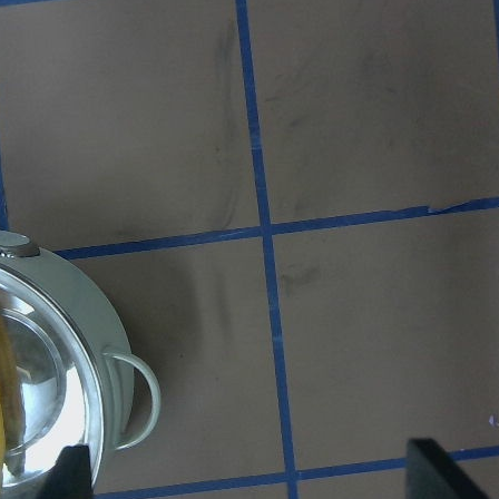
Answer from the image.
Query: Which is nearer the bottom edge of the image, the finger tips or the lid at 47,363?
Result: the finger tips
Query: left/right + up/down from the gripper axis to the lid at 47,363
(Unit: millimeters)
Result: left: 150 mm and down: 55 mm
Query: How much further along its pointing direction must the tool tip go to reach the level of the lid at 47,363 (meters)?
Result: 0.280 m
